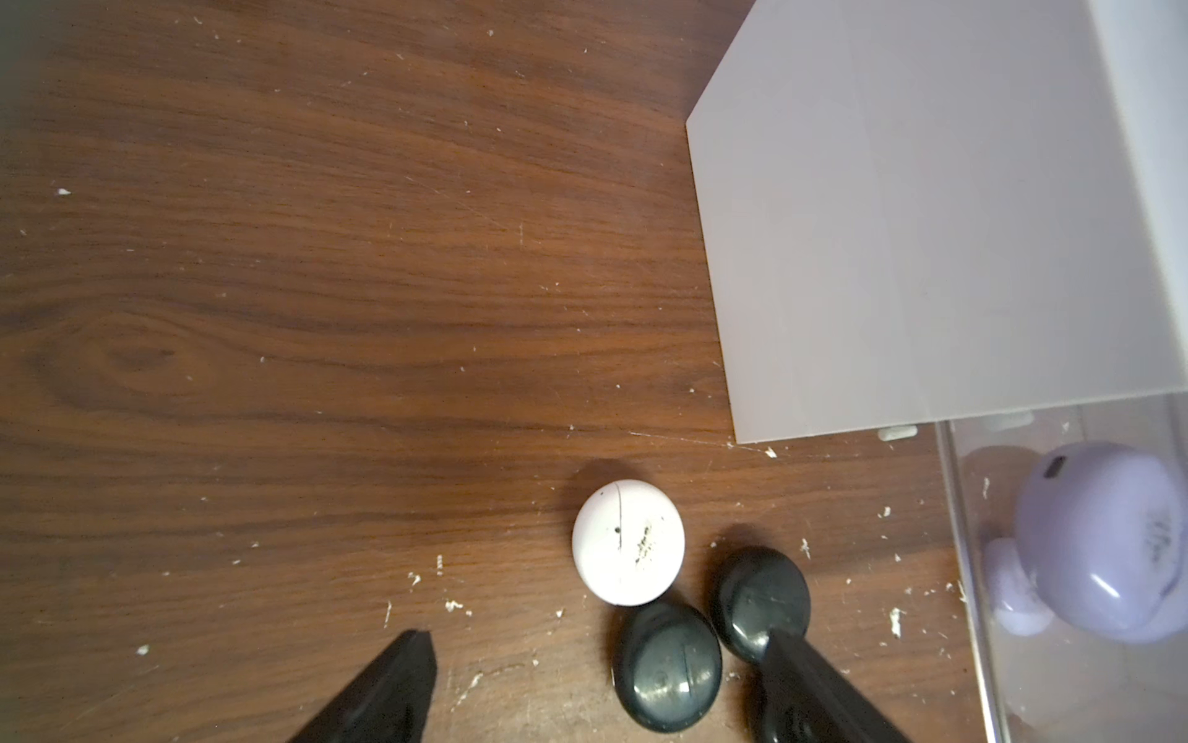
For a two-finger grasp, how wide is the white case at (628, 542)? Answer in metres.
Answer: Approximately 0.048 metres.
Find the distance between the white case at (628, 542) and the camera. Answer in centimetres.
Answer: Approximately 17.2 centimetres.
